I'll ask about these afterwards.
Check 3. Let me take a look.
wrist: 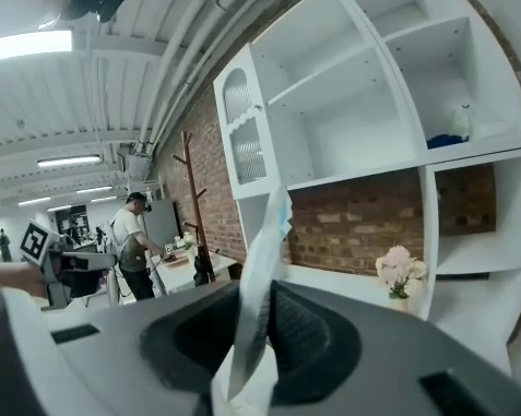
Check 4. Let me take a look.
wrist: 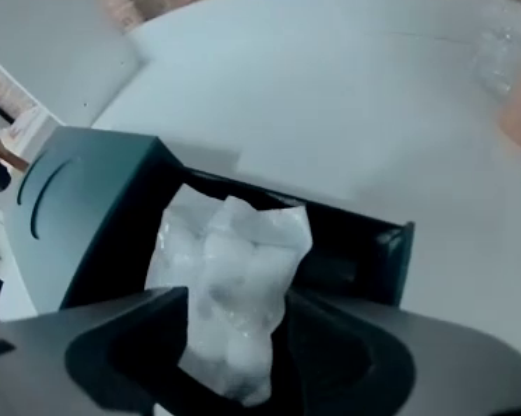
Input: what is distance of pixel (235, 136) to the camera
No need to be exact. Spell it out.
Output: twenty-one centimetres
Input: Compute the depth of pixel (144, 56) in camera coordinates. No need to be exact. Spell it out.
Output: thirty-five centimetres
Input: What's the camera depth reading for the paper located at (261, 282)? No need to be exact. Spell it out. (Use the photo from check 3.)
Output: ten centimetres
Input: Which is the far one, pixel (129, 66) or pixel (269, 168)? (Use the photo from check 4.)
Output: pixel (129, 66)
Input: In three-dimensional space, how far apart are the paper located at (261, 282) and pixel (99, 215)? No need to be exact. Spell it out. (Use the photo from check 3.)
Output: five hundred fifty-eight centimetres
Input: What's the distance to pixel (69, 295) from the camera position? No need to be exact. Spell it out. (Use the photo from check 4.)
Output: ten centimetres
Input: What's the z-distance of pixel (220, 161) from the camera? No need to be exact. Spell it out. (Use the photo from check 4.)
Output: twenty-one centimetres
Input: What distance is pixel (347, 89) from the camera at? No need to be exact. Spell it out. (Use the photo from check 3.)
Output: forty-seven centimetres
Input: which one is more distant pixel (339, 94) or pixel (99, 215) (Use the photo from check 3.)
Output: pixel (99, 215)
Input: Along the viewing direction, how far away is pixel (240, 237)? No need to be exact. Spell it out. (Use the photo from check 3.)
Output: one hundred thirty-six centimetres
